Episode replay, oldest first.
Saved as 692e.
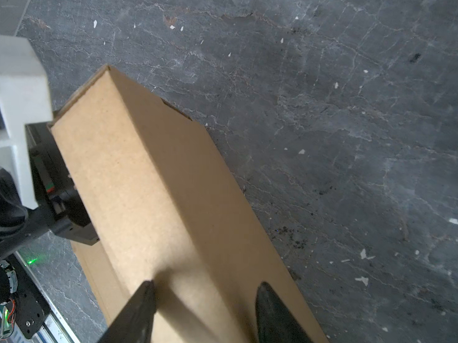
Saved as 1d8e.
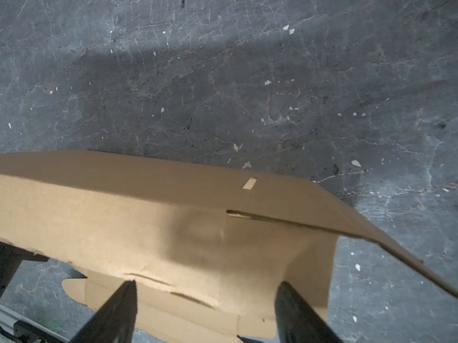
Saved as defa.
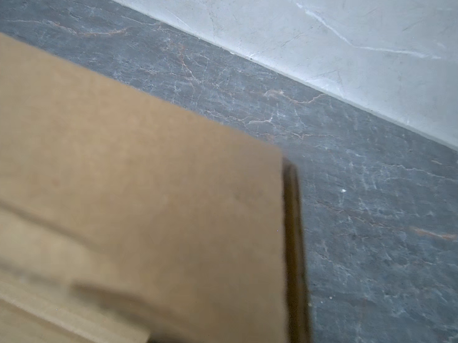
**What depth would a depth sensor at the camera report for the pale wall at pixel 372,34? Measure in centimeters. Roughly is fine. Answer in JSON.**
{"result_cm": 32}

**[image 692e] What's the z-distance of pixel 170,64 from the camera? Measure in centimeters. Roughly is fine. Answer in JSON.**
{"result_cm": 26}

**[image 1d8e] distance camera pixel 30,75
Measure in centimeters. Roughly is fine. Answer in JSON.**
{"result_cm": 32}

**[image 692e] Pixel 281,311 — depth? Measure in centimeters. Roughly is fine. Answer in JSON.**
{"result_cm": 8}

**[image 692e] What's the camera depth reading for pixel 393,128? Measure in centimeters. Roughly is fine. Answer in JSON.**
{"result_cm": 22}

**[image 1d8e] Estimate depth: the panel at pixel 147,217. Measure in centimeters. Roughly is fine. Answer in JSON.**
{"result_cm": 11}

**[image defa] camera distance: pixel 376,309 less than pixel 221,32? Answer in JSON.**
{"result": true}

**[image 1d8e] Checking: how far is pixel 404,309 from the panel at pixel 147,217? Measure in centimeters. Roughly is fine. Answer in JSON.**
{"result_cm": 28}

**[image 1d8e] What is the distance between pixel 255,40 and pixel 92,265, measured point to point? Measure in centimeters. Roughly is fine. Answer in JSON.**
{"result_cm": 25}

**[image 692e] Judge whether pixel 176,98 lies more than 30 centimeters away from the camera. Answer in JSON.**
{"result": false}

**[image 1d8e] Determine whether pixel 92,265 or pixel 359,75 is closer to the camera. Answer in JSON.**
{"result": "pixel 92,265"}

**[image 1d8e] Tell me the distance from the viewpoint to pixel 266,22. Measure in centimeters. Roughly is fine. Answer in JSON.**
{"result_cm": 23}

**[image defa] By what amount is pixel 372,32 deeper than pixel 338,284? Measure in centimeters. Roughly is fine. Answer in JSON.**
{"result_cm": 11}

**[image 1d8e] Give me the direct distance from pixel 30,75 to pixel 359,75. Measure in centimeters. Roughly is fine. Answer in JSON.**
{"result_cm": 49}

